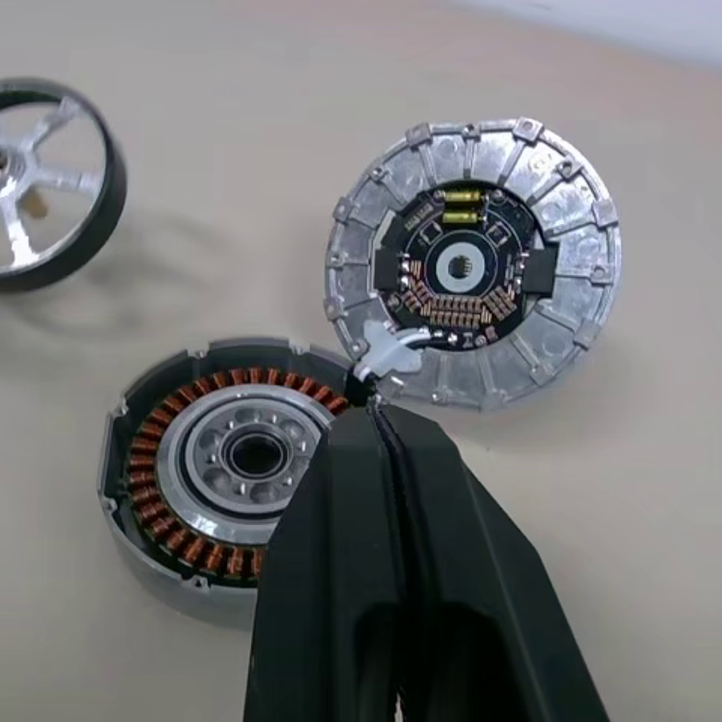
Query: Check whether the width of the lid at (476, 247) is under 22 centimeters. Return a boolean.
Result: True
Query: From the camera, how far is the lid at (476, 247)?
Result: It's about 7.5 inches away.
